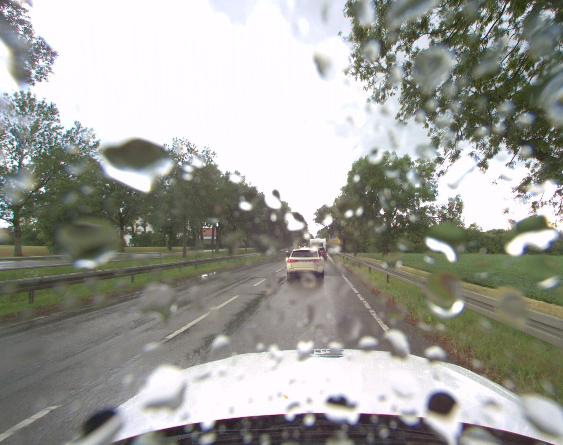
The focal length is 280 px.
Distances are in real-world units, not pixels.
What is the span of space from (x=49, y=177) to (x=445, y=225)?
33.7m

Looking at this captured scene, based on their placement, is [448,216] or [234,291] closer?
[234,291]

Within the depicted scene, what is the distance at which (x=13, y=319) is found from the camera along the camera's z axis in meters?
6.72

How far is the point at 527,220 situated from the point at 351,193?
44.5 feet

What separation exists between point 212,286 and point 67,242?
29.1m

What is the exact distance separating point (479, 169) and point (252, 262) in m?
22.5

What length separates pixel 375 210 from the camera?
23458 millimetres

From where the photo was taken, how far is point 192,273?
15.8 m

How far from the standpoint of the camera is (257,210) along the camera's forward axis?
45.0 metres

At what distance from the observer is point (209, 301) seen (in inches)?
317

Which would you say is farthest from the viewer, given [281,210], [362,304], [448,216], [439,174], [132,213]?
[281,210]

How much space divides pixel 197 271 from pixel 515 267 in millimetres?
34028

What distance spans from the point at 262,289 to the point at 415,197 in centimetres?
1376

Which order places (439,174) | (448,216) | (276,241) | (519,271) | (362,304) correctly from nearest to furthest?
(362,304)
(439,174)
(448,216)
(519,271)
(276,241)

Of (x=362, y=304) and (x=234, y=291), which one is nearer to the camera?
(x=362, y=304)

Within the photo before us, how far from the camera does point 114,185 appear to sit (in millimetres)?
37328

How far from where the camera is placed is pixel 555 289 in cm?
1423

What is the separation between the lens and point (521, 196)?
27.8 ft

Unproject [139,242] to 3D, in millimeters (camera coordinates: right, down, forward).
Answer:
(-36511, 5554, 78094)

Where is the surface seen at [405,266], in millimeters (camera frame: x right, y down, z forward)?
(15545, 5412, 32734)

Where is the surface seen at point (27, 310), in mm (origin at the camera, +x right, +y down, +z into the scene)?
(-5875, 2068, 7225)

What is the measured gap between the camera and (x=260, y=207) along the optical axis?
52.6 metres

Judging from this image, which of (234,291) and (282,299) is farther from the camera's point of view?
(234,291)
